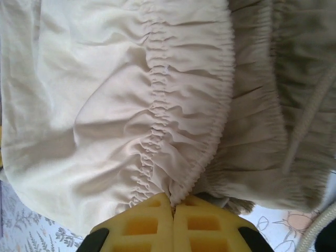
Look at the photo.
For the cream garment @ (105, 104), what's the left/right correction for the gripper?
=> Just about 1.8 inches left.
From the fingertips, how far forward (along the gripper axis) is the cream garment @ (105, 104)?
=> Roughly 2.8 inches.
Identify whether the end effector should move up or down in the wrist image to point at the cream garment @ (105, 104).
=> Move the hand up.
